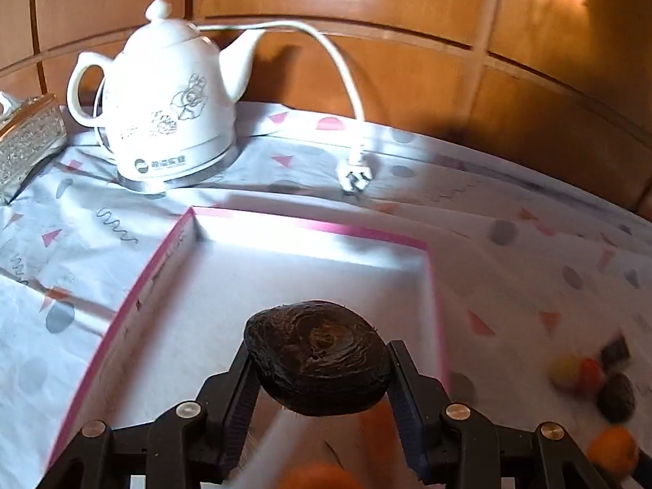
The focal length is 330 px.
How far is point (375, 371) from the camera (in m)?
0.093
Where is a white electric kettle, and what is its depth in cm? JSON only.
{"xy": [173, 90], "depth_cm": 25.2}
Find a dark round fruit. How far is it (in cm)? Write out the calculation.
Pixel: (323, 361)
Endpoints: (256, 364), (388, 351)
Size in pixels = √((388 − 256)² + (364 − 351)²) = 133 px
True size ≈ 4.1 cm
Depth = focal length × true size / size in pixels = 330 × 4.1 / 133 = 10.2 cm
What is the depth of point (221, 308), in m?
0.212
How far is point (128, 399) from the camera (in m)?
0.157
